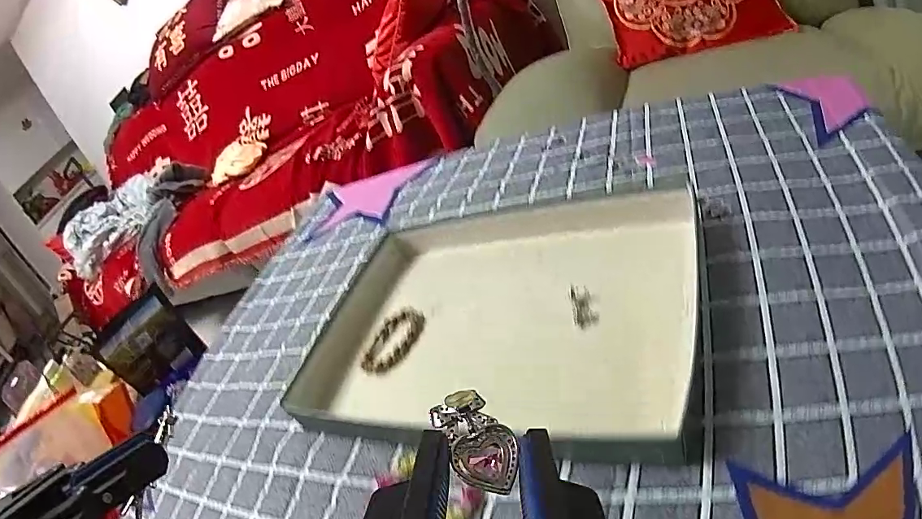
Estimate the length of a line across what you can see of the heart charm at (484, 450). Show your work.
Actual span ≈ 1.7 cm
Edges: (484, 427), (484, 490)
Span in the image = 490 − 427 = 63 px
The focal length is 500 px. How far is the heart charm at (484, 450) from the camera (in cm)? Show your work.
Depth = focal length × actual span / span in the image = 500 × 1.7 / 63 = 13.5 cm
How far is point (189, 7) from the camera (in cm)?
159.7
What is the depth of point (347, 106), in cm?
153.5
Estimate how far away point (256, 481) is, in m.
0.365
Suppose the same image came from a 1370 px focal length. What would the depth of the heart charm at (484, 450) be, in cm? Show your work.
Depth = focal length × actual span / span in the image = 1370 × 1.7 / 63 = 37.0 cm
